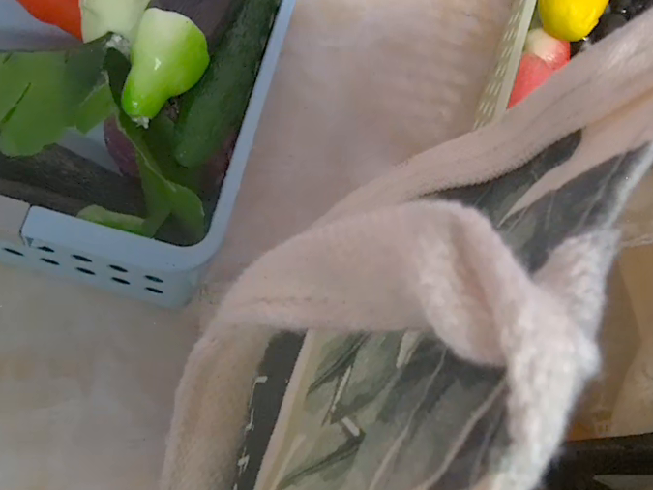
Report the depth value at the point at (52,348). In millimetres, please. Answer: The camera is 305mm from the point at (52,348).
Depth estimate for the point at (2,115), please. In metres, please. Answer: Somewhere near 0.255m.
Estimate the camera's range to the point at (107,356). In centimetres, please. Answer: It's about 30.9cm away.
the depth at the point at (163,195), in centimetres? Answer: I'd say 26.3cm.
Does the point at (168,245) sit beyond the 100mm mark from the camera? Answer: yes
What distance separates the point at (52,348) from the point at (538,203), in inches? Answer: Around 10.5in.
